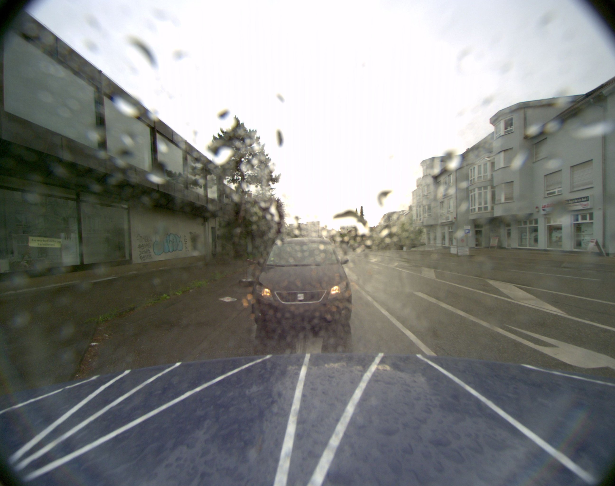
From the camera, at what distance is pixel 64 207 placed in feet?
25.0

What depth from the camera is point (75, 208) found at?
25.2ft

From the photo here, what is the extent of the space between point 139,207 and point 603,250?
25.7m

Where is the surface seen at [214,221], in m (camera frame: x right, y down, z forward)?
(-8.10, -2.01, 18.57)

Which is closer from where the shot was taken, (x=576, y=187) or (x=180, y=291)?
(x=180, y=291)

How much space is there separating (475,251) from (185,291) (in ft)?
80.9

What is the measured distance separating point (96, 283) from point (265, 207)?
2206cm

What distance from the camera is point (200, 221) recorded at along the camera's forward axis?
16.5 meters

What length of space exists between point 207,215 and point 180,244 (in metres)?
2.97

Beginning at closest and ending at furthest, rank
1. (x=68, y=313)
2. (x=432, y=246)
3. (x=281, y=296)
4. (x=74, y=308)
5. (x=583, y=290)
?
(x=281, y=296) → (x=68, y=313) → (x=74, y=308) → (x=583, y=290) → (x=432, y=246)

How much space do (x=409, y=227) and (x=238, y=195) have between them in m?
30.0

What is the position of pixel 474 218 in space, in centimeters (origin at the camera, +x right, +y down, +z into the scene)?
(1673, -271, 2179)

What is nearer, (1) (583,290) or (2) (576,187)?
(1) (583,290)

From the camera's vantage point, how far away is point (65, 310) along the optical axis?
204 inches

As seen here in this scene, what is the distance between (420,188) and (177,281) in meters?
33.2

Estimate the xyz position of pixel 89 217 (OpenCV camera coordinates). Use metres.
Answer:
(-9.98, -1.26, 9.83)

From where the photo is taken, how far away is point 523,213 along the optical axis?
1770cm

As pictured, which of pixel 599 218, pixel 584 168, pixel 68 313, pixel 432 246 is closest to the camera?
pixel 68 313

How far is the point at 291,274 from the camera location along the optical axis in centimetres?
419

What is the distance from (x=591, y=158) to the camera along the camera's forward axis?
43.4 ft

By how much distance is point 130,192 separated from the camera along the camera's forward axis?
876 centimetres

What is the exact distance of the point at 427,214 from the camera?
2992 cm

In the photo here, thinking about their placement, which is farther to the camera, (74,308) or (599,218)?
(599,218)
